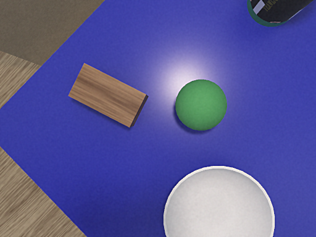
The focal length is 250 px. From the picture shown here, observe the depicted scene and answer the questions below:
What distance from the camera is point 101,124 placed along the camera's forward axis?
36.4 cm

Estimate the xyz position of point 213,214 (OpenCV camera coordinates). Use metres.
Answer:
(0.079, 0.138, 0.353)

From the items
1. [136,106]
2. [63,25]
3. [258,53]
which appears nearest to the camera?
[136,106]

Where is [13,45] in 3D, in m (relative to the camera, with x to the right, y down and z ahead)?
(-0.447, -0.224, 0.759)

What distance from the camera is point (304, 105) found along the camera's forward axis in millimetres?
348

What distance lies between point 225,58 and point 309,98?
0.427 feet

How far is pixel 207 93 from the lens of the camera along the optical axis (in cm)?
29.1

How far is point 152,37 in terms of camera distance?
1.172 ft

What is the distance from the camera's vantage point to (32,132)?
0.369 m

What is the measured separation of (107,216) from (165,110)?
17.8cm

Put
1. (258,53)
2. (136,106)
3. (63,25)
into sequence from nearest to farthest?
(136,106) → (258,53) → (63,25)

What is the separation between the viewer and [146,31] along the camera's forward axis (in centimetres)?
35.8

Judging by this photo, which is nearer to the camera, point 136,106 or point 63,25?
point 136,106

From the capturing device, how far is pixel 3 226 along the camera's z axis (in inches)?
44.35

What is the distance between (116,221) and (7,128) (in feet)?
0.709

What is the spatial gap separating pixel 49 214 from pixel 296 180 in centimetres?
108.7

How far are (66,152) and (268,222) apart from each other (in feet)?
0.961

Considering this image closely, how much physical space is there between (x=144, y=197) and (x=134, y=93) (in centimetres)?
15.5

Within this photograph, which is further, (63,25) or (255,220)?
(63,25)

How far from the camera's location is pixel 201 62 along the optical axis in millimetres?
354

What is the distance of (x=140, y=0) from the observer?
1.172 ft

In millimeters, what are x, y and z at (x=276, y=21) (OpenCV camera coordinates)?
(159, -129, 329)
